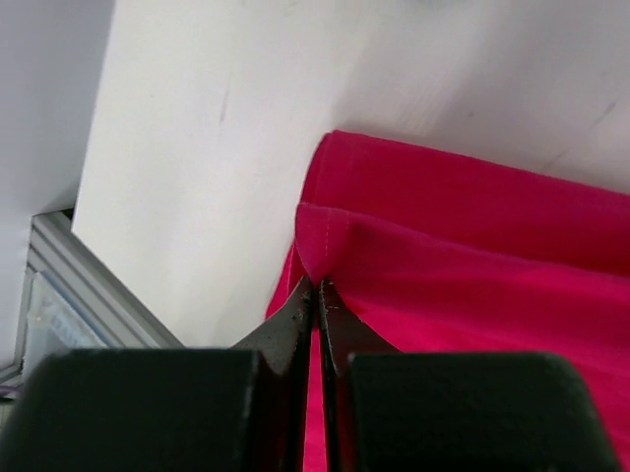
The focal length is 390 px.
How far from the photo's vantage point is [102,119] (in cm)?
33.1

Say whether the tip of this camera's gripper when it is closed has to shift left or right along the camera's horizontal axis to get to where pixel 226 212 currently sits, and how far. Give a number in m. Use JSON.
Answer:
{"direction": "left", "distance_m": 0.065}

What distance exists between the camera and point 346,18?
0.694 ft

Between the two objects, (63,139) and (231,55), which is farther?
(63,139)

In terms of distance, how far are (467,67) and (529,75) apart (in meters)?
0.028

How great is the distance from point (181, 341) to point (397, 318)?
25.1 cm

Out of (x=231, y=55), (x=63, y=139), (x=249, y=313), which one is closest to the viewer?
(x=231, y=55)

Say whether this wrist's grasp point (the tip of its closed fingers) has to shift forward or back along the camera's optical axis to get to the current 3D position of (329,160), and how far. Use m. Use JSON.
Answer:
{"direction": "forward", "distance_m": 0.041}

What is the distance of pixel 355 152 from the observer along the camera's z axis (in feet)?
0.618

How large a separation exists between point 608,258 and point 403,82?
5.02 inches

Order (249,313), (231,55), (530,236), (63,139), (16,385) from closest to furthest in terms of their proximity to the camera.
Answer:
(530,236), (231,55), (249,313), (63,139), (16,385)

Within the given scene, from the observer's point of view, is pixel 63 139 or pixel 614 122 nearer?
pixel 614 122

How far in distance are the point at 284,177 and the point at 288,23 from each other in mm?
92

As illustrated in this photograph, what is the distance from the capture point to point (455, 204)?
168mm

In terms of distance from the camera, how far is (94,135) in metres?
0.343

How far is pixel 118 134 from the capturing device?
1.070ft

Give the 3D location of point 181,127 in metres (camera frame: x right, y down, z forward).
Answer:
(-0.101, -0.081, 0.290)

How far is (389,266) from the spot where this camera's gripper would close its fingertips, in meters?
0.035

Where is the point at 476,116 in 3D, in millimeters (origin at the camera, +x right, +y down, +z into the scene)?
(81, -60, 192)

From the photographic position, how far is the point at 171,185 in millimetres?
310

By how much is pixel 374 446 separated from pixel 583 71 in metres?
0.199

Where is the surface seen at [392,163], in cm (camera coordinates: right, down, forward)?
(3.6, -3.3, 17.9)

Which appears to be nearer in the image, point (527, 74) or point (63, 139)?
point (527, 74)

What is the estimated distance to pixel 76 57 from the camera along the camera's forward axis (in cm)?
32.6

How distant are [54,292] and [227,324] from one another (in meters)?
0.257

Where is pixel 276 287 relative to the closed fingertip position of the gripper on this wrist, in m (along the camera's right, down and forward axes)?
(-0.028, 0.021, 0.133)

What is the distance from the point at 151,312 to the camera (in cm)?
37.5
